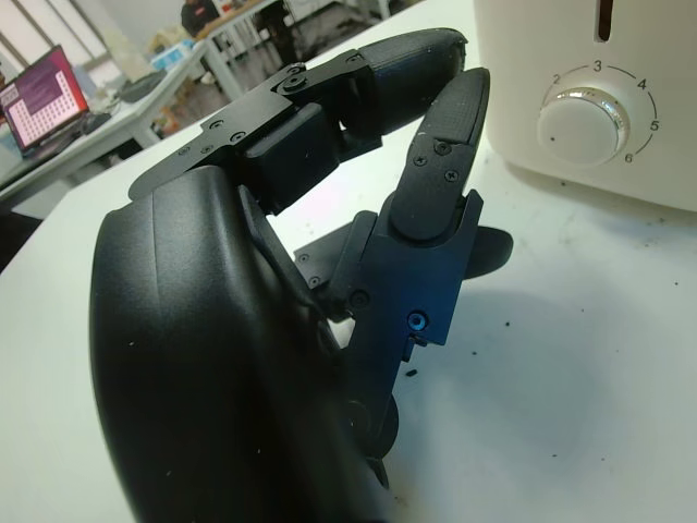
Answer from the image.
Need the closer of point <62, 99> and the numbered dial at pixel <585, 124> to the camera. That's the numbered dial at pixel <585, 124>.
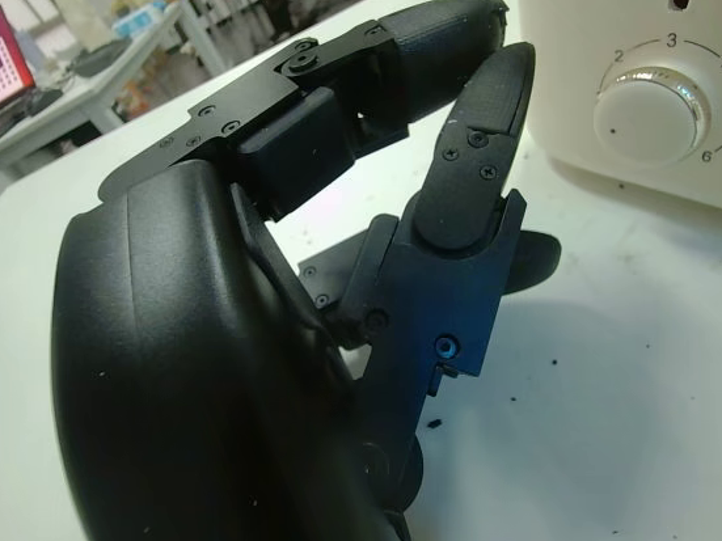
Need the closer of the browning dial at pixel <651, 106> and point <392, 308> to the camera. That's point <392, 308>.
